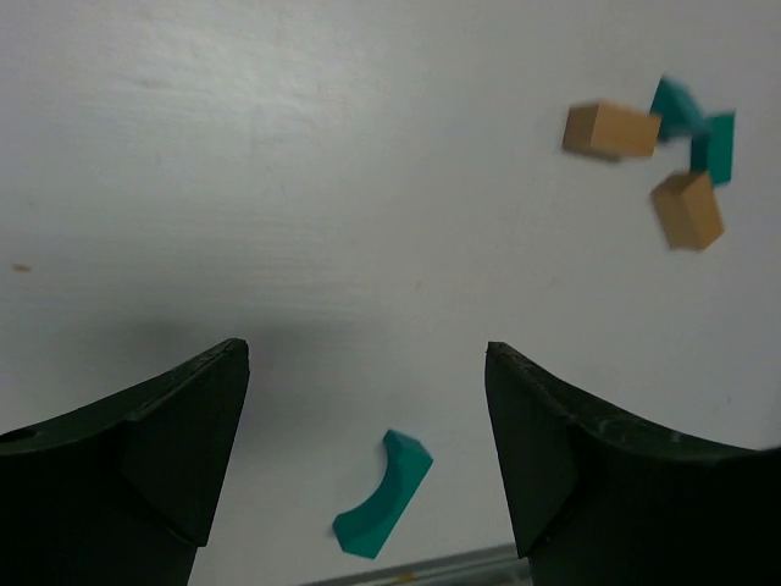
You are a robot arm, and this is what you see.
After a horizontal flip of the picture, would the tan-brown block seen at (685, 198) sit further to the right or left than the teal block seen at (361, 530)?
left
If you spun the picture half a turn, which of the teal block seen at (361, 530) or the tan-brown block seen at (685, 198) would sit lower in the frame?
the tan-brown block
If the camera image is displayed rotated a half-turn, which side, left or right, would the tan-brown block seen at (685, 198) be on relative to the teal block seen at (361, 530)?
left
